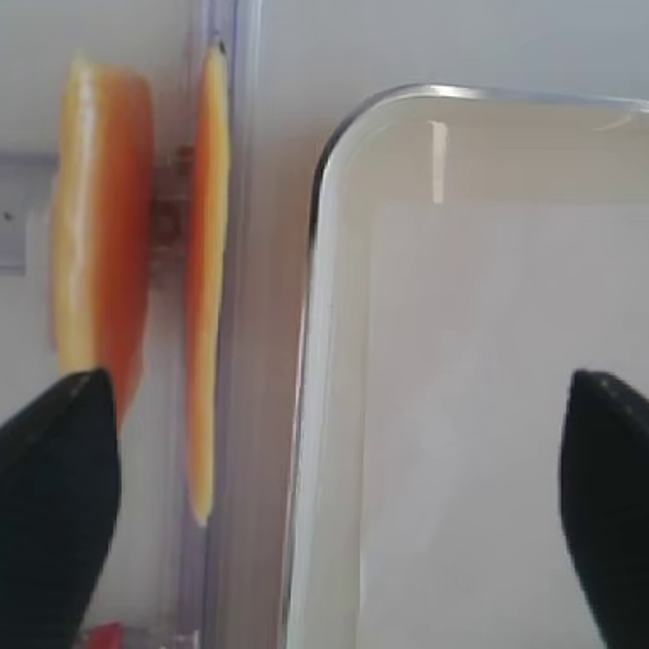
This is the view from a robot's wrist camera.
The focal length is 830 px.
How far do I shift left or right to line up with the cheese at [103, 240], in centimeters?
4.2 centimeters to the left
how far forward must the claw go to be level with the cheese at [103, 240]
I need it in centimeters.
~3.4 centimeters
